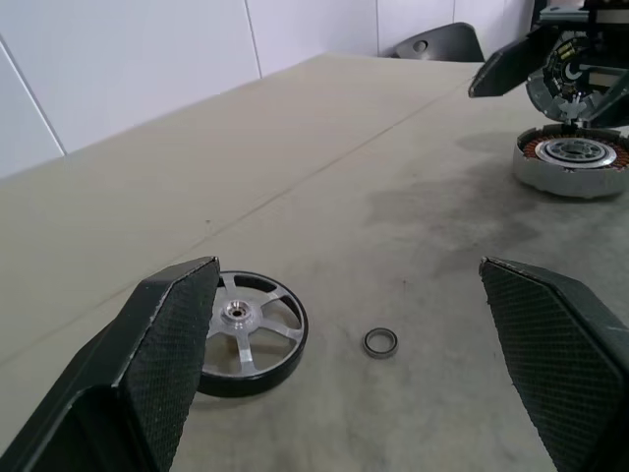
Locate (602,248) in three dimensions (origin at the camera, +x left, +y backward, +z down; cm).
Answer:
(-19.5, -25.6, 0.6)

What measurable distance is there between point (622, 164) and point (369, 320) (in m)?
0.245

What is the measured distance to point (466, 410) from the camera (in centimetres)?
18.3

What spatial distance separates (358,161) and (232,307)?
0.772 feet

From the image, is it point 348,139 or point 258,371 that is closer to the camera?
point 258,371

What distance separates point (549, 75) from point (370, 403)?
0.841 ft

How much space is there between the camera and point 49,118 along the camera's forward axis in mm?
534

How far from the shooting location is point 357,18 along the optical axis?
0.888 metres

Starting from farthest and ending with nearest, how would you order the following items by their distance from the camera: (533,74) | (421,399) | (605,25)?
(533,74)
(605,25)
(421,399)

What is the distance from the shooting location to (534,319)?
0.078 metres

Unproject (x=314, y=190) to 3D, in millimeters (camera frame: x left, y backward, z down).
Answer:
(0, -372, -47)

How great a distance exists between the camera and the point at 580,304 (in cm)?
6.9

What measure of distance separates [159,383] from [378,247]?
0.773ft

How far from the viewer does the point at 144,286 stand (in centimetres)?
7.5

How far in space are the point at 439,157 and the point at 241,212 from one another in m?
0.206

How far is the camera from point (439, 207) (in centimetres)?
31.9

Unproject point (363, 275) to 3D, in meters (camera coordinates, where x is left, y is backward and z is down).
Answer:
(-0.034, -0.267, 0.025)

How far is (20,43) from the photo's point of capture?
486 millimetres

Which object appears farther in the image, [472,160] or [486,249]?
[472,160]

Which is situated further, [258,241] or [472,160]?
[472,160]

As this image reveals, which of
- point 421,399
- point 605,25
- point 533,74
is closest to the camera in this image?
point 421,399

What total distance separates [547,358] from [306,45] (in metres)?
0.865

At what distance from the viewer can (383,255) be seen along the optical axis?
11.10 inches
